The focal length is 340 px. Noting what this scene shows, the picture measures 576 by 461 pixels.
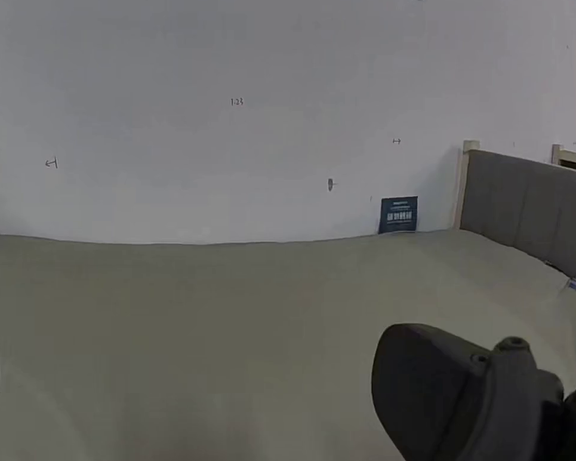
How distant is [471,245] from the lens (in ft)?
3.665

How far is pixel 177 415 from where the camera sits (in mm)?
437

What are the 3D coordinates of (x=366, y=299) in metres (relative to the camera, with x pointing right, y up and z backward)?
(0.192, -0.167, -0.812)

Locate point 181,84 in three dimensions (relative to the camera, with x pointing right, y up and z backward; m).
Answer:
(-0.320, 0.456, -0.951)

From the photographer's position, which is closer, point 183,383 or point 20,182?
point 183,383

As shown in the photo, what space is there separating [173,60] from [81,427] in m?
0.994

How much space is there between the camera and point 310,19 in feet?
3.274

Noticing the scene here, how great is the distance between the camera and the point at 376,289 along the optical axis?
856 millimetres

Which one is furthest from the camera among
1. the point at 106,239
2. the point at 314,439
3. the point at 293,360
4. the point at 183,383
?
the point at 106,239

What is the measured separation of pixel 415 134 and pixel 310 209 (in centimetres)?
50.9

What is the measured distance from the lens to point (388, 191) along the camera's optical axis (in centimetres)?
128.4

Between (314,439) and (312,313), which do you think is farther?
(312,313)

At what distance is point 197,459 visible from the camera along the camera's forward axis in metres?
0.374

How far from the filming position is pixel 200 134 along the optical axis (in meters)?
1.021

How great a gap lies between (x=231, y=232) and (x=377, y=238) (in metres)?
0.519

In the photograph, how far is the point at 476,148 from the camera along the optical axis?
1.245 meters

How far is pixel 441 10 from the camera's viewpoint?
1125mm

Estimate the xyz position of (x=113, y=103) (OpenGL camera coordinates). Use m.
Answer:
(-0.539, 0.397, -0.907)

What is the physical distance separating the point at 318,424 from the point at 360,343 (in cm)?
22.3

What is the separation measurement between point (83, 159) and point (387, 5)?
122.9 cm

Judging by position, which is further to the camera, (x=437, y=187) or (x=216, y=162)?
(x=437, y=187)

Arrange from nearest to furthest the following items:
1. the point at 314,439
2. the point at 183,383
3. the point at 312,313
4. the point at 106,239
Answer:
the point at 314,439, the point at 183,383, the point at 312,313, the point at 106,239

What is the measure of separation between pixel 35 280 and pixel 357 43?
1.255 m
